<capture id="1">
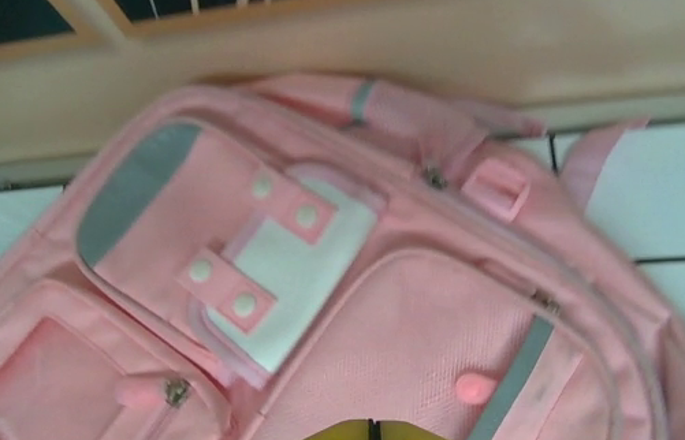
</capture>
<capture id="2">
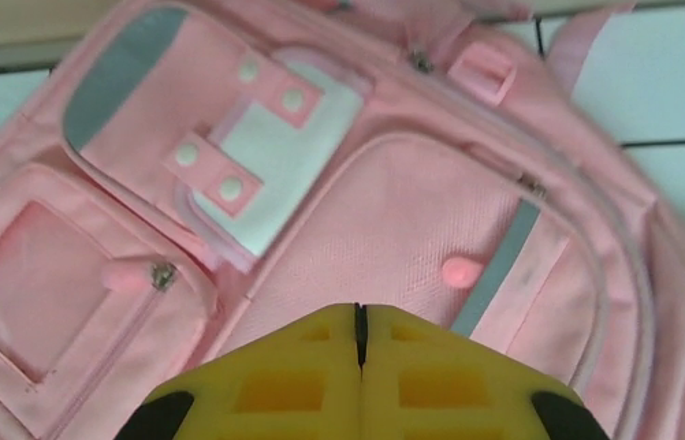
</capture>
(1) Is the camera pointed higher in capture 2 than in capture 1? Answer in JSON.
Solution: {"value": "no"}
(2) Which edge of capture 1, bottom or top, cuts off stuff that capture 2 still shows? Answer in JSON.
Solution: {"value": "bottom"}
